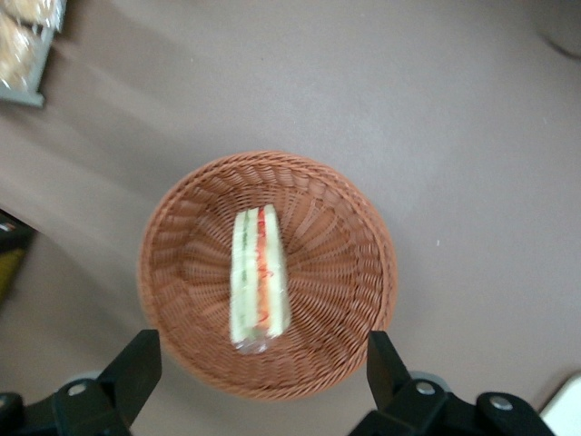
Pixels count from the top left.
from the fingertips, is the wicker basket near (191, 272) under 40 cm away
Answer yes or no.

Yes

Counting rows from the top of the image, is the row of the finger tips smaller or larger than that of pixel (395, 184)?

Larger

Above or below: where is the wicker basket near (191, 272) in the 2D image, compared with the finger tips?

Above

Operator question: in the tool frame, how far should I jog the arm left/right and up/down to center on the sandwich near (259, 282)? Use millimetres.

20 mm to the left, 37 mm down

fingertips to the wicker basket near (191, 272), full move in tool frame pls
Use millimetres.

114 mm to the left, 57 mm down, 274 mm forward

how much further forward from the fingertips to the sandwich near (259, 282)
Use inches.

7.2 in

